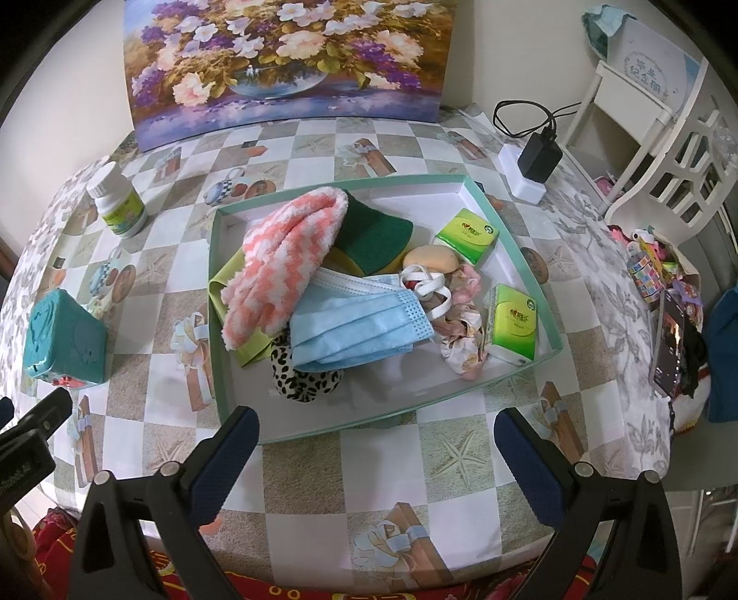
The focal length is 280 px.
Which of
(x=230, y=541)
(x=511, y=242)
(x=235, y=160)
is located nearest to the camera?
(x=230, y=541)

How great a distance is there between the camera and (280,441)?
0.548 ft

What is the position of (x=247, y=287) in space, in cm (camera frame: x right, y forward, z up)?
(-8.7, 18.0, 2.6)

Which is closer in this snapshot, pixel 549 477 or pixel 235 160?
pixel 549 477

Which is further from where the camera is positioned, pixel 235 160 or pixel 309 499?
pixel 235 160

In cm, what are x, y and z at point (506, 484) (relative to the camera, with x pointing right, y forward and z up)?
(11.1, 19.1, -13.3)

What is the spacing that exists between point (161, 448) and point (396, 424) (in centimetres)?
20.4

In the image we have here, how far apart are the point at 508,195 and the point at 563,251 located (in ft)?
0.364

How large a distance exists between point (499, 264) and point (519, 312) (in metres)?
0.072

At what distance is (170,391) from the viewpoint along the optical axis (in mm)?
197

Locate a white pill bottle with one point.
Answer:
(118, 201)

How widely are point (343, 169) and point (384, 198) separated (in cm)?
7.5

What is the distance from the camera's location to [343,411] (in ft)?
0.677

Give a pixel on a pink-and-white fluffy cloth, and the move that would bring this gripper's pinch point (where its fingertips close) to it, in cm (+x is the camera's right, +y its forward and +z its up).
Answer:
[282, 259], offset (-6.1, 4.7, 8.0)

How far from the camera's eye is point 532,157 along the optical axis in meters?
0.291

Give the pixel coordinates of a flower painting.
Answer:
[286,60]

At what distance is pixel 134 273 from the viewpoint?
0.239m

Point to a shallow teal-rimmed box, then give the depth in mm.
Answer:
(504, 250), 272 mm

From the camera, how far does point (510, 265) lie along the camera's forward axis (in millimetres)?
268

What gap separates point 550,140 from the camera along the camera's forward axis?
25.7 centimetres

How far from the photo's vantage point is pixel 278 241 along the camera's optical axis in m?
0.191

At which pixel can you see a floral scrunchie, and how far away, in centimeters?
(461, 333), 21.7 centimeters

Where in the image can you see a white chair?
[660, 153]
